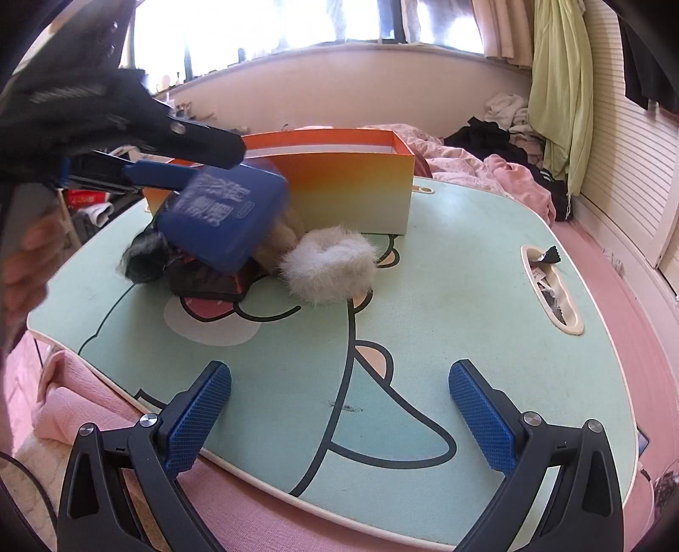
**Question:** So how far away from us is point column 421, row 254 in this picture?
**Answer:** 18.7 cm

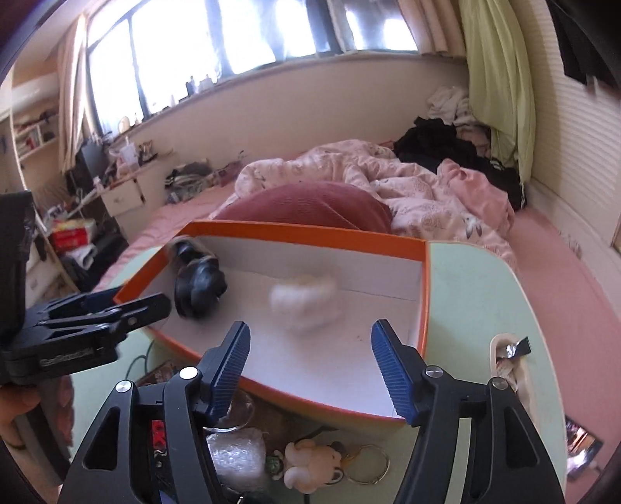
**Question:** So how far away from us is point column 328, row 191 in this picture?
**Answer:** 33.6 cm

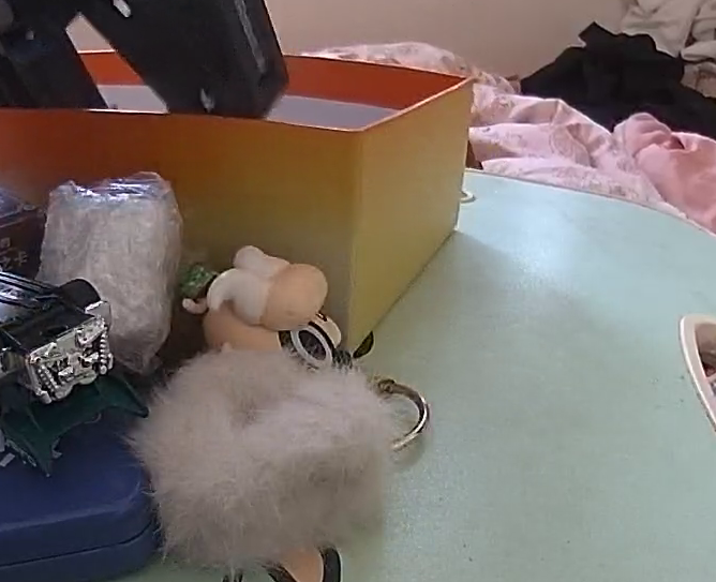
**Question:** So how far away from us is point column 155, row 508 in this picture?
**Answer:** 11.6 cm

